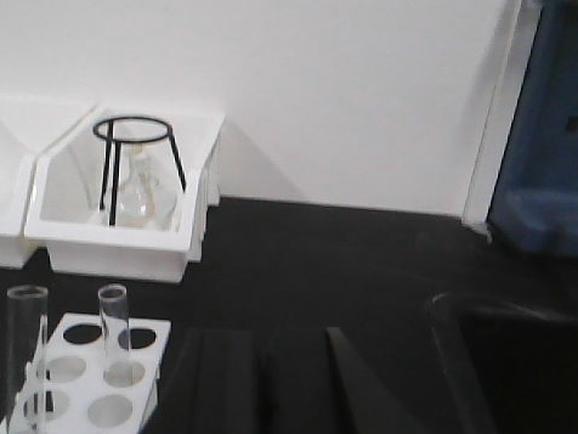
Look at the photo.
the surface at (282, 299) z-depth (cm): 58.7
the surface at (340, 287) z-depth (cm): 61.5
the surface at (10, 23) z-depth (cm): 68.9
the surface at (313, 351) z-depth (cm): 10.5
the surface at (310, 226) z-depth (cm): 72.4
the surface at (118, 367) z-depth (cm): 34.3
